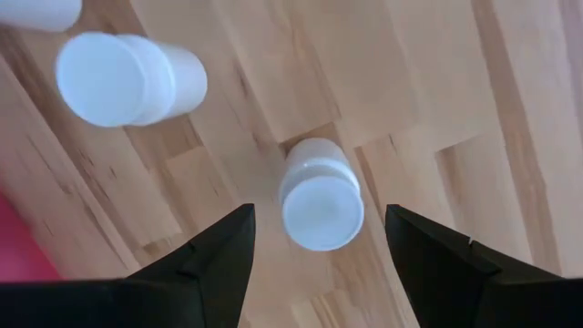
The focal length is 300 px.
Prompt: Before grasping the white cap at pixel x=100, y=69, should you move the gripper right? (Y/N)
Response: N

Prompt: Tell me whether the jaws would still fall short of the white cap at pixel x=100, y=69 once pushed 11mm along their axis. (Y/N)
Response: Y

